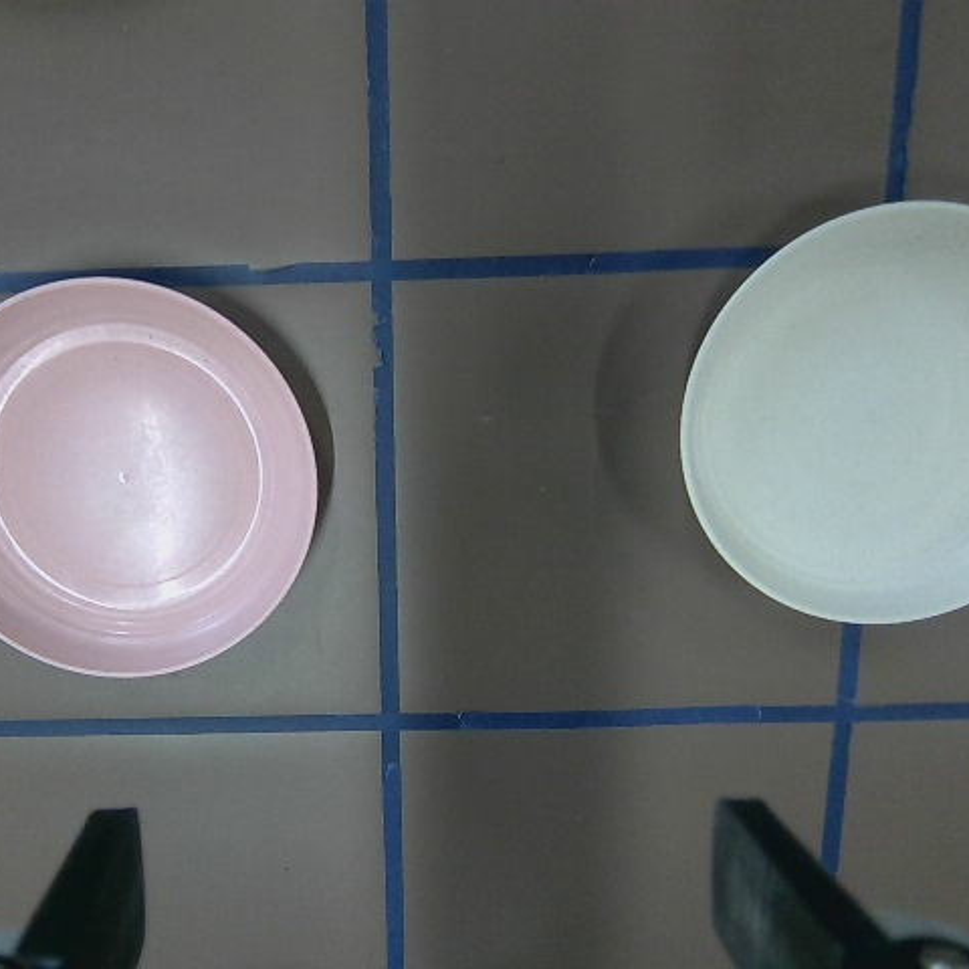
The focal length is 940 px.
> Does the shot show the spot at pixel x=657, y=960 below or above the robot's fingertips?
below
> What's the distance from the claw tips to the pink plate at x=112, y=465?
35.6 centimeters
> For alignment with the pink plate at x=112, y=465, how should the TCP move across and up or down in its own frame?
13.7 centimeters left; 3.2 centimeters up
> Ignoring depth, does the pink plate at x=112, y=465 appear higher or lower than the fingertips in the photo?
higher
